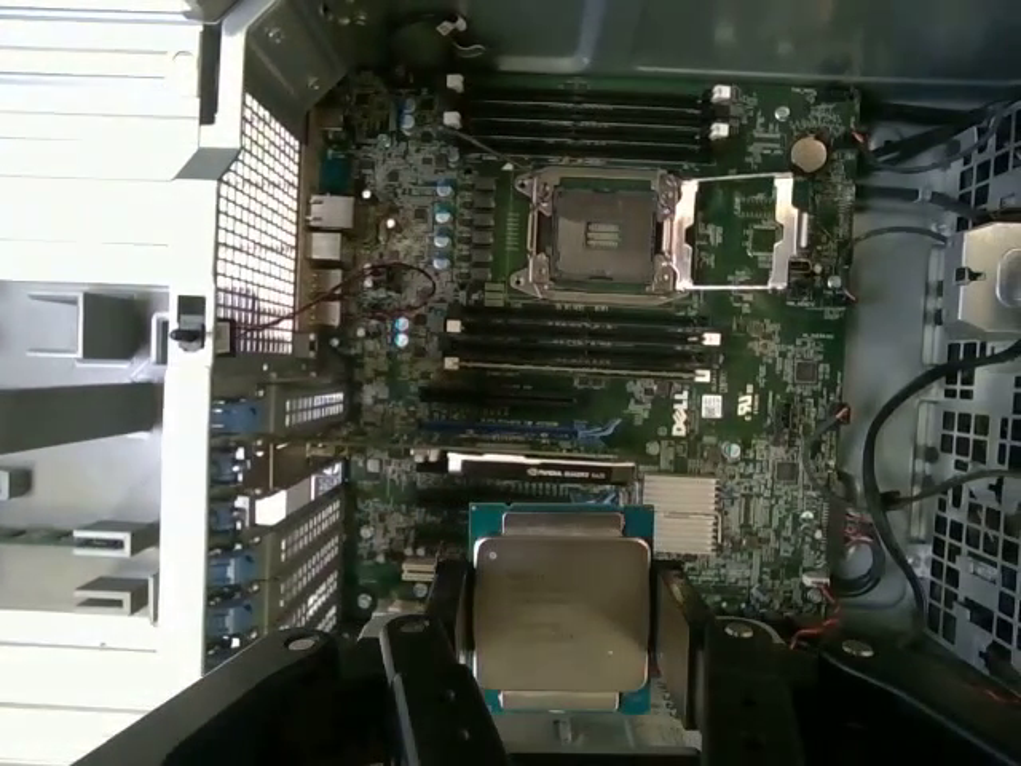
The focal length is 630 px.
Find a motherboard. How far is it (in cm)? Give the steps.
Pixel: (579, 286)
Edges: (323, 346), (842, 351)
Size in the image = √((842 − 323)² + (351 − 346)²) = 519 px
Actual size ≈ 29.8 cm
Distance from the camera = focal length × actual size / size in the image = 630 × 29.8 / 519 = 36.2 cm
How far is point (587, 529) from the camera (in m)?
0.158
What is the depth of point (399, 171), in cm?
36.4
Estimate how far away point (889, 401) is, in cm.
36.7
